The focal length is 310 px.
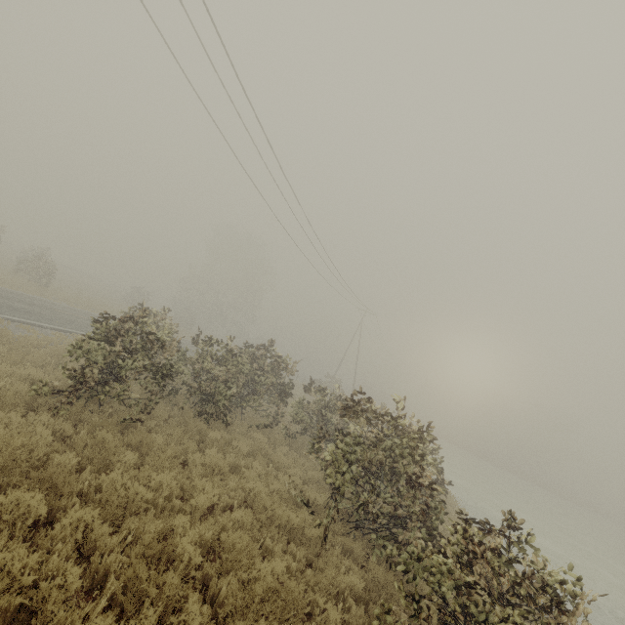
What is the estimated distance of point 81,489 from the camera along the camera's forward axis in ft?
18.9

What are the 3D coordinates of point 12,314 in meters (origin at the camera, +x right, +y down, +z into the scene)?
(-13.15, 0.11, 13.68)

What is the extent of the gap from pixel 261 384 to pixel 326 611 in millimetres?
8329

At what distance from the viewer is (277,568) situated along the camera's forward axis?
5316 mm

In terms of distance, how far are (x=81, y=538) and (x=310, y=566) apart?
4446 mm

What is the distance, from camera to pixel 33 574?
144 inches

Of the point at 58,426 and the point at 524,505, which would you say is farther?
the point at 524,505

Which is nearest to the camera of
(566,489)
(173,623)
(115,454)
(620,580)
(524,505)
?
(173,623)

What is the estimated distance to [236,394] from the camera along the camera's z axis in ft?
40.3

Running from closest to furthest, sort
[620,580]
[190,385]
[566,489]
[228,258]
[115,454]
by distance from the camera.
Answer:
[115,454], [190,385], [620,580], [228,258], [566,489]

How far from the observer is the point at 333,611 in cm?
513

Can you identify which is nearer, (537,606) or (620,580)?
(537,606)

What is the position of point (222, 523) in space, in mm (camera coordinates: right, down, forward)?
(-1804, 4223, 6242)

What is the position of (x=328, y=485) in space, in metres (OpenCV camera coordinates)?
(0.55, 5.88, 10.60)

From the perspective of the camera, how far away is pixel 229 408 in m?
13.0

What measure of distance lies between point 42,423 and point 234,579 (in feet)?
18.2

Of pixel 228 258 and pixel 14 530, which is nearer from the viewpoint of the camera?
pixel 14 530

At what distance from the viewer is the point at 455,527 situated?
18.8ft

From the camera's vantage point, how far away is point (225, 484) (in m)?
8.01

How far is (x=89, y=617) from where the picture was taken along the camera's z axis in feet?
12.0

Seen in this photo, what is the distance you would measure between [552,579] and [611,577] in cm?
2186
